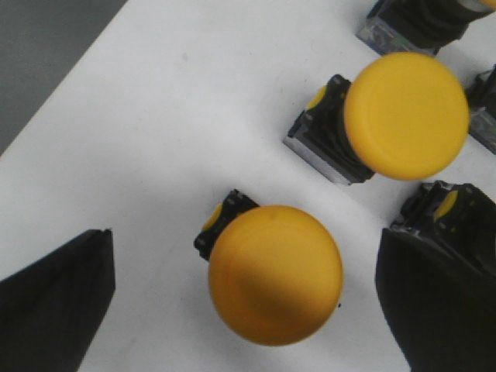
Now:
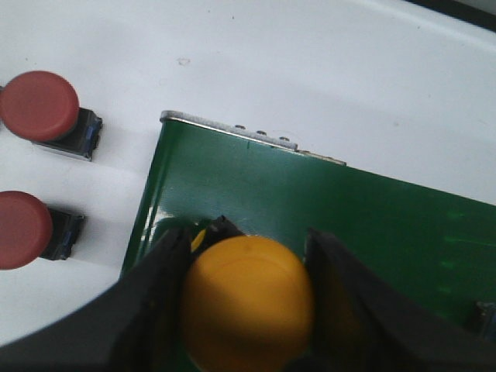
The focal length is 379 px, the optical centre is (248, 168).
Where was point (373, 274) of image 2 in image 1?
on the gripper
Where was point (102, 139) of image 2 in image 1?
out of view
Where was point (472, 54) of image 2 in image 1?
out of view
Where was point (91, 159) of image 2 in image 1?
out of view
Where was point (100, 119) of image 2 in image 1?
out of view
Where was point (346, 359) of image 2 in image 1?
on the gripper
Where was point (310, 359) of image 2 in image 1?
on the gripper
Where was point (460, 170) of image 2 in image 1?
out of view
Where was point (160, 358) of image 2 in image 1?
on the gripper
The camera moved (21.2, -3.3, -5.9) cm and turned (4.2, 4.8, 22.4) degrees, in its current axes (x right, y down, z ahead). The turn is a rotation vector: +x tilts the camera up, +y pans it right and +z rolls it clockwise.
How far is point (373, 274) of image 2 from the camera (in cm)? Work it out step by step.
Match in image 1: it moves with the camera, so can't triangulate
Estimated depth ≈ 9.4 cm
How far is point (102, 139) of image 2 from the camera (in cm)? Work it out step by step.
Match in image 1: out of view, so can't triangulate
Estimated depth ≈ 27.1 cm
